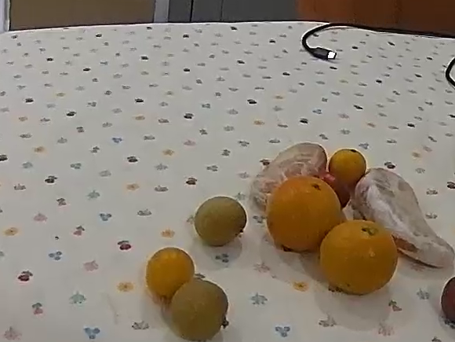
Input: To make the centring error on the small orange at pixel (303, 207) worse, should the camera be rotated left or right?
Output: left
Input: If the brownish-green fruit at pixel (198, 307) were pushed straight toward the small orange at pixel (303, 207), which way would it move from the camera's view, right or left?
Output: right
